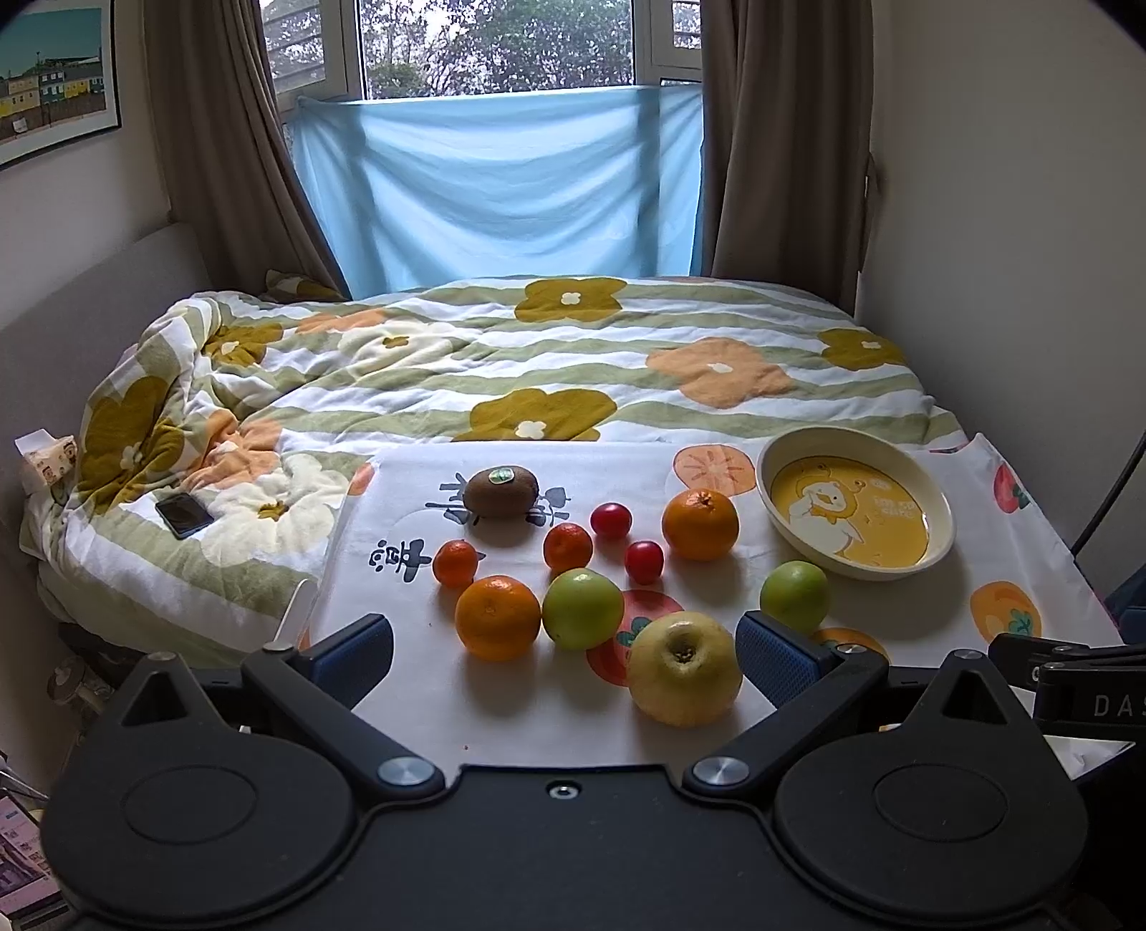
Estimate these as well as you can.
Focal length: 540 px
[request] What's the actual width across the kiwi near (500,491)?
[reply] 4.6 centimeters
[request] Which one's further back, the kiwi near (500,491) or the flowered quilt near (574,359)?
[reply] the flowered quilt
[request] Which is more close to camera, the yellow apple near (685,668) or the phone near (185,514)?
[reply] the yellow apple
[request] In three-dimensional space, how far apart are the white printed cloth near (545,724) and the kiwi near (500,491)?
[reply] 20.2 centimeters
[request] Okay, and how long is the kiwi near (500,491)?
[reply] 6.9 centimeters
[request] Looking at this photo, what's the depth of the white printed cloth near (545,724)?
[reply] 32.4 centimeters
